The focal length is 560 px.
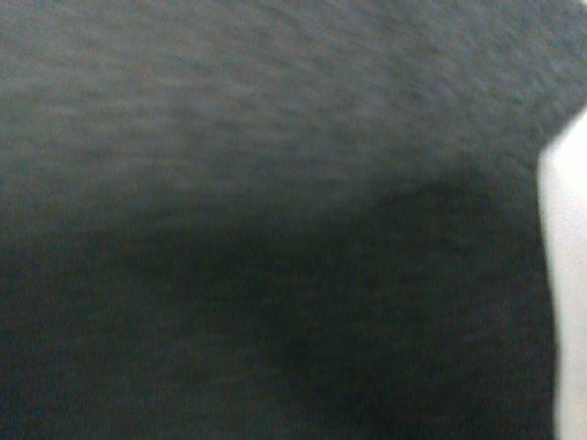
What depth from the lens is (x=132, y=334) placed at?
6.4 cm

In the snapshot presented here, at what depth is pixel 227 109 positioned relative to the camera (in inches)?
2.50

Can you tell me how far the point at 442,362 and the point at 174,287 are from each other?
0.104 feet

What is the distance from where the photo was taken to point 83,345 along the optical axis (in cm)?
6.4

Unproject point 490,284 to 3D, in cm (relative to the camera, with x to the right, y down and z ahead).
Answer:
(2.2, 0.7, 6.3)

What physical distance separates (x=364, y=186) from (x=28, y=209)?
0.125ft

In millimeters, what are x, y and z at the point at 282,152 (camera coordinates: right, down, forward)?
(-1, -8, 63)

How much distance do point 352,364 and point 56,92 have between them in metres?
0.046

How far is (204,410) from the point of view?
6.4 centimetres

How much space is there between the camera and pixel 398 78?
0.207 ft

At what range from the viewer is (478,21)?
63mm

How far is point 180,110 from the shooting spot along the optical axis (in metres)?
0.063

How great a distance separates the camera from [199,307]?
0.064 metres

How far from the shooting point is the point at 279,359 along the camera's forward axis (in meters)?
0.064

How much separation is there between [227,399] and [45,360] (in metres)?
0.021

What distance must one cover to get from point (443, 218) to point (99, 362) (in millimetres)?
42

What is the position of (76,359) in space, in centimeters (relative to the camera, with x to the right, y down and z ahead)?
(-2.5, 1.6, 6.4)
